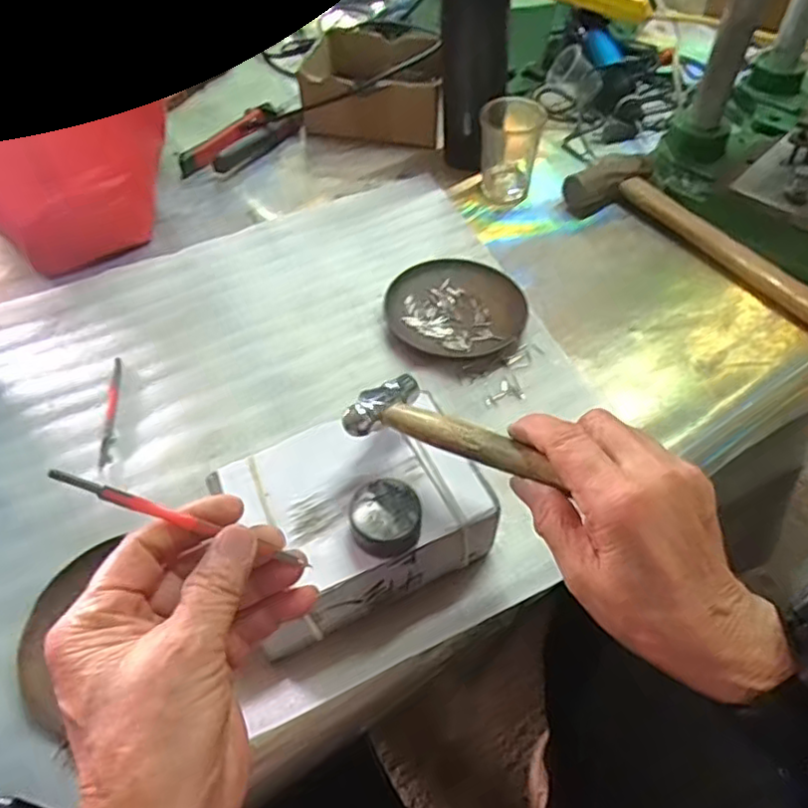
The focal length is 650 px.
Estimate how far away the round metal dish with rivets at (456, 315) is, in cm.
54.0
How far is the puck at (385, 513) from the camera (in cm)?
34.7
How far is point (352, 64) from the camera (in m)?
0.703
